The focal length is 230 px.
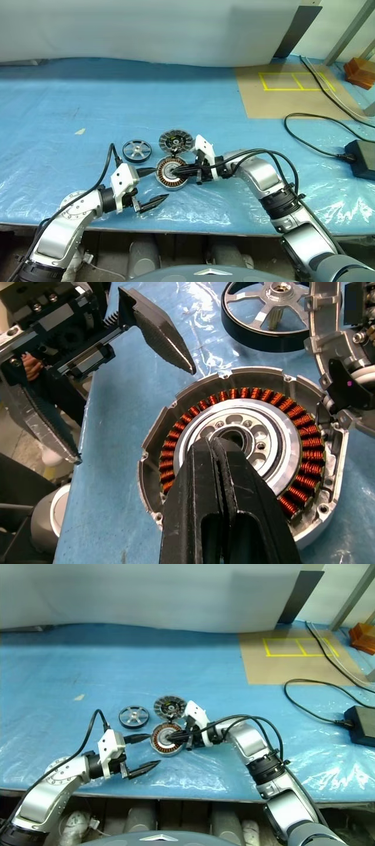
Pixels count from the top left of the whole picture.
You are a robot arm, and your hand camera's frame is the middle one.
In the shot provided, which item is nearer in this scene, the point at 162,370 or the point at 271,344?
the point at 271,344

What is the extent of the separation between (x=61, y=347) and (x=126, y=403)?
0.088 m

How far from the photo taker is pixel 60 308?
0.428 ft

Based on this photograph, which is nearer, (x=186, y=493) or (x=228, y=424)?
(x=186, y=493)

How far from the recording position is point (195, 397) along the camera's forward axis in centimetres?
13.7

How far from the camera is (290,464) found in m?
0.099

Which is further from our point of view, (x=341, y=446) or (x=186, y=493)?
(x=341, y=446)

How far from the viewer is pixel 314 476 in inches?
3.73

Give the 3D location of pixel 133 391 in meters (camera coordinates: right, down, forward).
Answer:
(-0.052, -0.032, 0.230)

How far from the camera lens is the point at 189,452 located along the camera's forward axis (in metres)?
0.078

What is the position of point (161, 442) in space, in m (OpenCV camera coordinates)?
(-0.014, 0.010, 0.132)

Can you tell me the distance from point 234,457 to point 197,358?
0.161m

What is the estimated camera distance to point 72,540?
0.167 metres

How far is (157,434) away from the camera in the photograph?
131mm

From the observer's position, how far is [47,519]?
261mm

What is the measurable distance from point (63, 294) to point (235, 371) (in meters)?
0.106

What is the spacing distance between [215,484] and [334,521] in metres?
0.097
